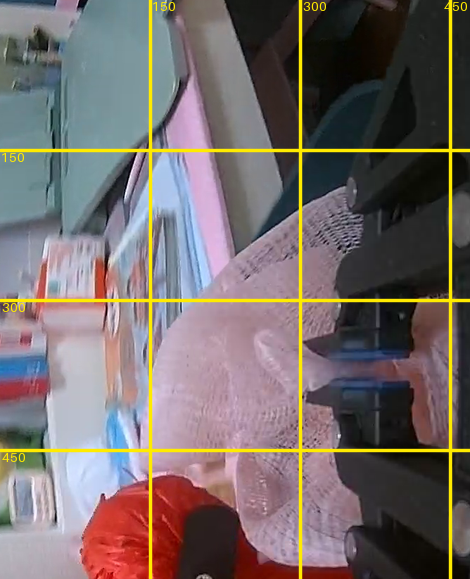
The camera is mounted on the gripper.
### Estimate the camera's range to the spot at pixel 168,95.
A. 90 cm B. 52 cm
B

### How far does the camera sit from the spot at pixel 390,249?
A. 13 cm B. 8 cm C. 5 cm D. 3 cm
B

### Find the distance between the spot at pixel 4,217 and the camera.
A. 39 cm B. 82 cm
B

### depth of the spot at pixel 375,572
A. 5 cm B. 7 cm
B

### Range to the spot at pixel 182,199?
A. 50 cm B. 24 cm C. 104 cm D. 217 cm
A

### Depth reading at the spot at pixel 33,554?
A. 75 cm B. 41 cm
A

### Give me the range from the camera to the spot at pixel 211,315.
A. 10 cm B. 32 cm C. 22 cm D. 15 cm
D

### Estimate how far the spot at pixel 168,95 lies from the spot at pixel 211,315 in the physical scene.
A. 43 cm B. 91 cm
A

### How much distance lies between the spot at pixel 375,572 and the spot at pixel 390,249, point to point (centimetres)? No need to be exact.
5 cm

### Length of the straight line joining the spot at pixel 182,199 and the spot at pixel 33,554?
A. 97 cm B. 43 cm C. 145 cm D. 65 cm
D

